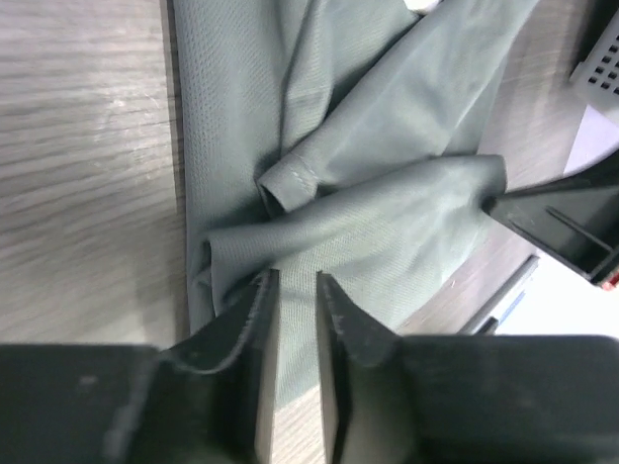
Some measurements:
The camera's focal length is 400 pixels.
What distance separates the surface at (608, 25) from the camera? (in centimetres) Use a full sentence.
=> By my estimate, the surface at (608, 25) is 39.7 centimeters from the camera.
Estimate depth: the surface at (237, 236). (in centimetres) Use a full sentence.
=> Looking through the camera, the surface at (237, 236) is about 13.5 centimeters away.
Where along the depth axis is the surface at (358, 55), counting from the camera? (in centimetres) Use a full sentence.
=> The surface at (358, 55) has a depth from the camera of 16.6 centimeters.
Quick check: how far is the surface at (358, 55) from the surface at (608, 25)? (in centimetres) Use a full sentence.
=> Going straight from the surface at (358, 55) to the surface at (608, 25) covers 38.6 centimeters.
Distance from camera to the surface at (90, 276): does it exceed 26 centimeters?
=> No.
I want to know how far the surface at (287, 174) is from the camera. (in centimetres) Use a full sentence.
=> The surface at (287, 174) has a depth from the camera of 14.6 centimeters.
